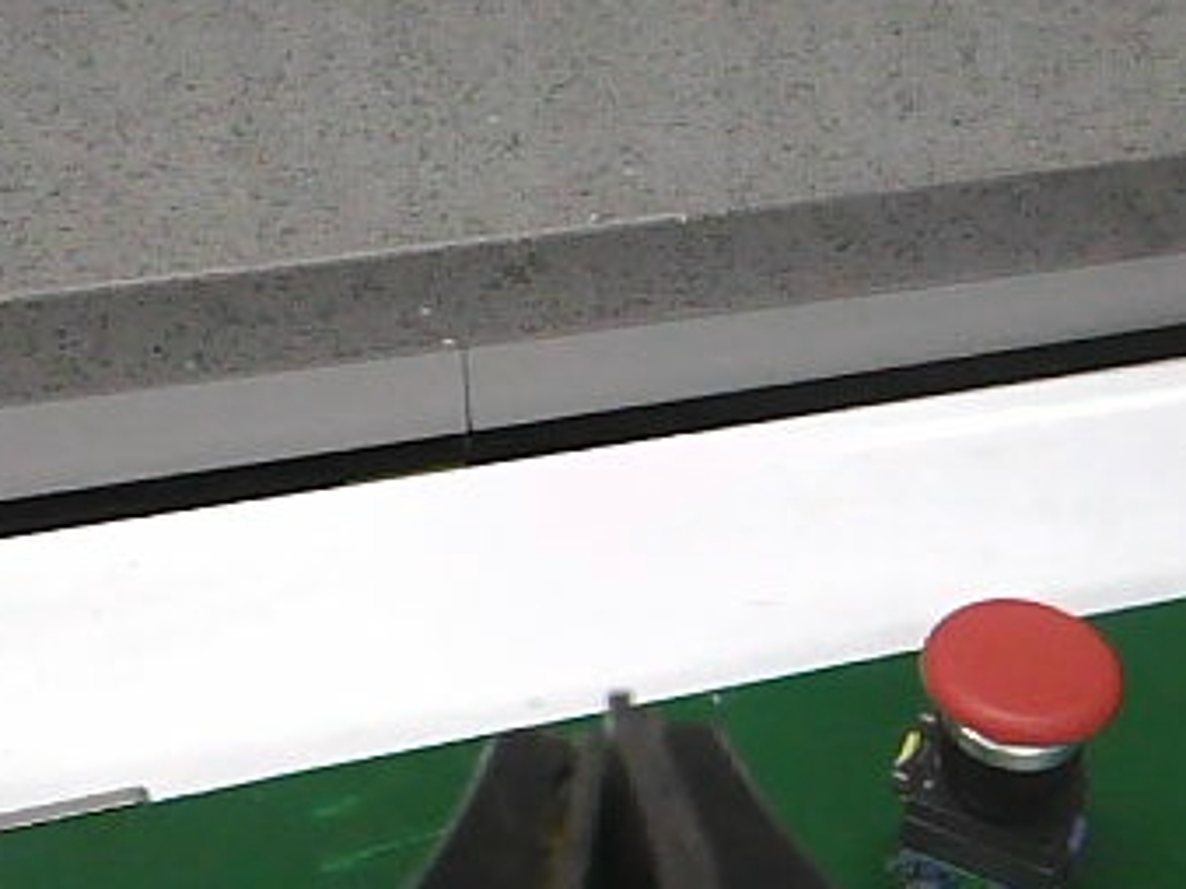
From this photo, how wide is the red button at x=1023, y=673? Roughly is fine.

0.04 metres

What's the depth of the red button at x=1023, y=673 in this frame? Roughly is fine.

0.35 metres

